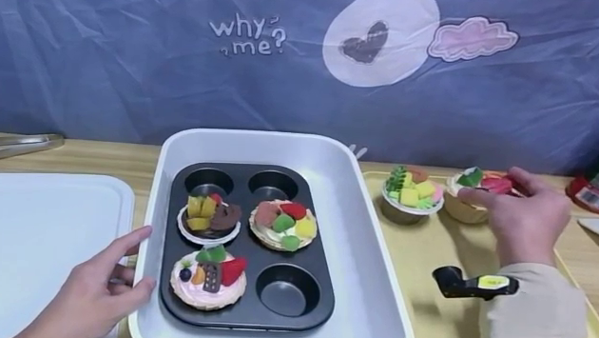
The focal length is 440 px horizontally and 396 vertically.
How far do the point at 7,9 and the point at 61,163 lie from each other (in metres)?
0.233

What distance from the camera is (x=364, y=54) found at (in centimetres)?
54.1

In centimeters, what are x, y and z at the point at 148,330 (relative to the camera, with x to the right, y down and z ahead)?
(-14.6, 17.8, 41.1)

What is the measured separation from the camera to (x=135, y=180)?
58.4 cm

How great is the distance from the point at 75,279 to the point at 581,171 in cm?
67.5

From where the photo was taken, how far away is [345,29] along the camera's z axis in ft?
1.677

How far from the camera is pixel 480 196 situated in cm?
56.6

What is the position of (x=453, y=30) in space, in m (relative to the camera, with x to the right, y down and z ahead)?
(0.163, -0.170, 0.549)

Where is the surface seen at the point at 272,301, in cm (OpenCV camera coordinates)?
(-2.8, 15.1, 45.7)

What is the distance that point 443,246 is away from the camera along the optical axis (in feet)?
1.946

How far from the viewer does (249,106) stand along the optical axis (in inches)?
23.88

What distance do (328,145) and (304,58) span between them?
0.131 meters

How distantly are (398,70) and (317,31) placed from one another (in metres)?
0.118

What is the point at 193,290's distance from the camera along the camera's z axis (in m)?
0.417

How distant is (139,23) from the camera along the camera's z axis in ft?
1.615

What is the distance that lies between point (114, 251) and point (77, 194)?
0.653 ft

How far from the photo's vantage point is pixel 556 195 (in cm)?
53.2

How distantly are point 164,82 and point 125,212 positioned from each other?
19.7 centimetres
